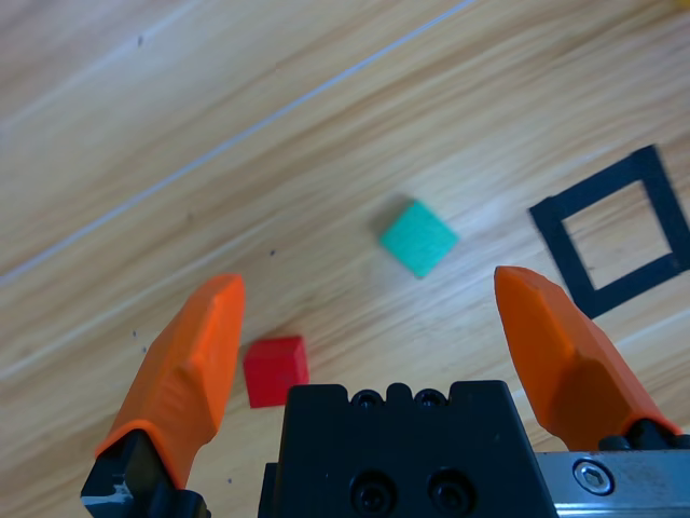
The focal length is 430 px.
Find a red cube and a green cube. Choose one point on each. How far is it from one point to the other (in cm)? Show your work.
Red cube: at (276, 370), depth ≈ 31.0 cm
Green cube: at (417, 236), depth ≈ 28.9 cm
Difference across the image ≈ 13.9 cm
Depth difference = 31.0 − 28.9 = 2.1 cm
Total distance = √(difference across the image² + depth difference²) = √(13.9² + 2.1²) = 14.1 cm
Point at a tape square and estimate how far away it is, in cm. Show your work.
Position in the image: (590, 185)
Edges: (557, 264), (678, 202)
Size in the image = √((678 − 557)² + (264 − 202)²) = 136 px
Actual size ≈ 10.0 cm
Depth = focal length × actual size ÷ size in the image = 430 × 10.0 ÷ 136 = 31.6 cm
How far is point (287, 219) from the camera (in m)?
0.333
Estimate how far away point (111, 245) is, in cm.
34.3
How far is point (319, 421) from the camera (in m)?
0.077
